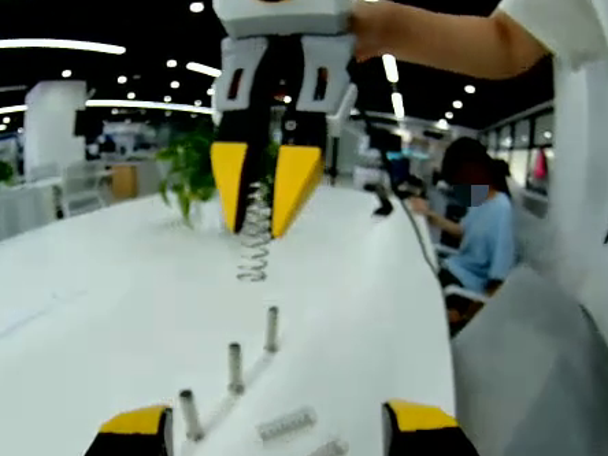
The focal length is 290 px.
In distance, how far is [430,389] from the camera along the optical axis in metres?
0.27

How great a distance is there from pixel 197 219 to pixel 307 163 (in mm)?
676

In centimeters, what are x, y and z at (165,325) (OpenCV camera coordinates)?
(-18.4, 12.6, 33.8)

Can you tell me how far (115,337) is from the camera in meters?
0.29

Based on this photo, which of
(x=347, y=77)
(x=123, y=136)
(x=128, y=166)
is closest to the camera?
(x=347, y=77)

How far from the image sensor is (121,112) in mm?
4688

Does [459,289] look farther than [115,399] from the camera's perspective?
Yes

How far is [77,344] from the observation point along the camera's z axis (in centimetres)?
26.1

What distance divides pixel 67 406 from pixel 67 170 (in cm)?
306.8

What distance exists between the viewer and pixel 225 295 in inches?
17.21

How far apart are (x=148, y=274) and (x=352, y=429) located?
42.9cm

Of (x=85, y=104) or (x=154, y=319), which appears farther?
(x=85, y=104)

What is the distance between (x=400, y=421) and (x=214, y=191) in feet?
2.27

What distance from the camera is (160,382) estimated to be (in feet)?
0.79

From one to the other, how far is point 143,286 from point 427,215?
4.092 ft

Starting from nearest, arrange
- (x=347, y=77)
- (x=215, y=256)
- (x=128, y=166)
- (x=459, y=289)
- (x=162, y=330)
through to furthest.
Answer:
(x=347, y=77), (x=162, y=330), (x=215, y=256), (x=459, y=289), (x=128, y=166)

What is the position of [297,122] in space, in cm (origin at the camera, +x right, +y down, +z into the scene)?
(-0.2, -5.6, 14.6)

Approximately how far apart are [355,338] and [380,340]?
0.04 m

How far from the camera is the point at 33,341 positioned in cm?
23.6

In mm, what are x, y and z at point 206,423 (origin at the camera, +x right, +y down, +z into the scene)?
(-85, 172, 204)

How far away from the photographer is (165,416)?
0.08 m

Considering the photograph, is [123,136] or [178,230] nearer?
[178,230]

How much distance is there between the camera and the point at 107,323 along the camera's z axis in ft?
1.03
